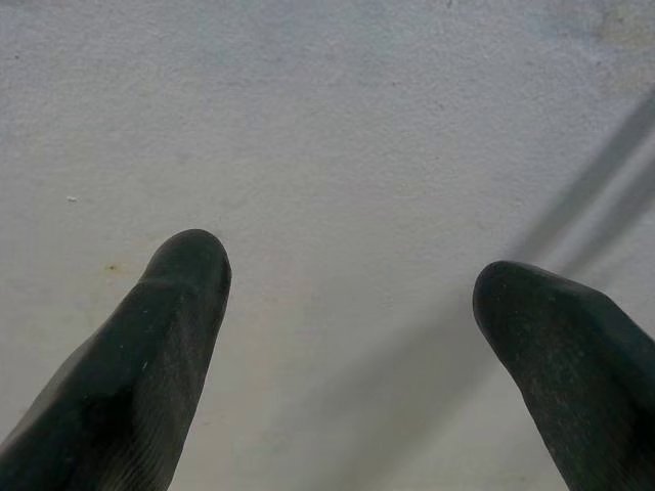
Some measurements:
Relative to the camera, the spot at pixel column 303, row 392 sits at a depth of 40.6 cm.
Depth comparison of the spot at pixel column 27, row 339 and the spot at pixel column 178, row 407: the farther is the spot at pixel column 27, row 339.
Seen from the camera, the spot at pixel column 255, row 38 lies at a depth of 20.0 cm.
